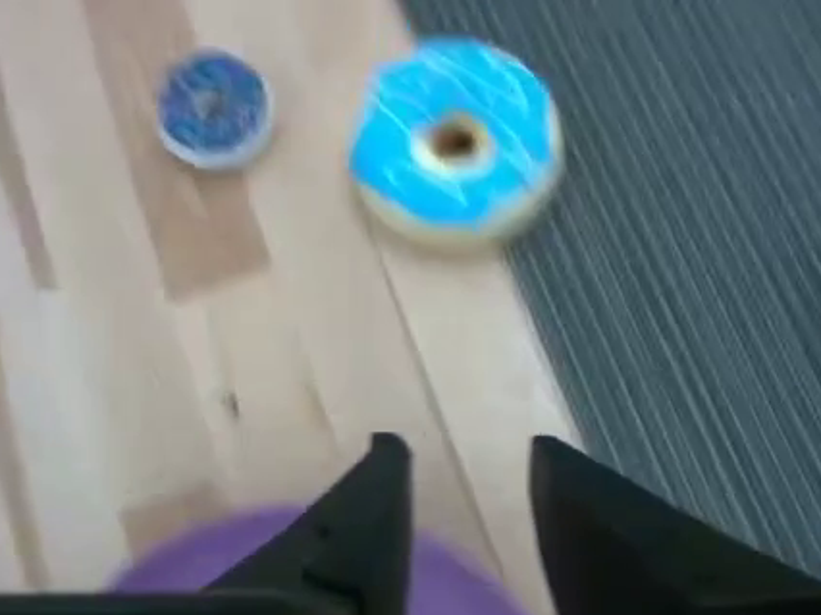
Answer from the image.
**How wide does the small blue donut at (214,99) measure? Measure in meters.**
0.05

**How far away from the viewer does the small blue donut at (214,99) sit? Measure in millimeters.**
256

